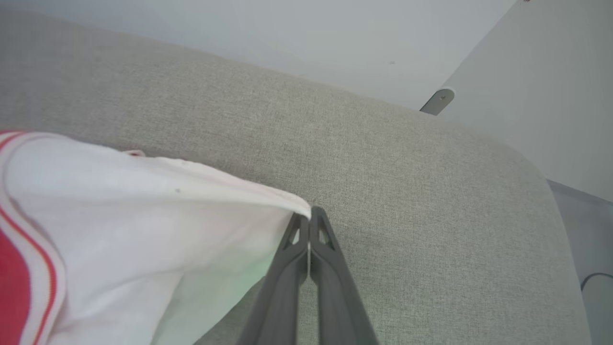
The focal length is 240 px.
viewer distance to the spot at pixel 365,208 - 20.3 centimeters
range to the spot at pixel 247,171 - 19.2 centimeters
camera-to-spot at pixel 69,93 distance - 19.2 centimeters
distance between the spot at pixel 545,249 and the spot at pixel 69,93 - 48.1 centimeters
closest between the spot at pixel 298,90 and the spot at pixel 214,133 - The spot at pixel 214,133
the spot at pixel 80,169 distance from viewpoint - 13.8 centimeters
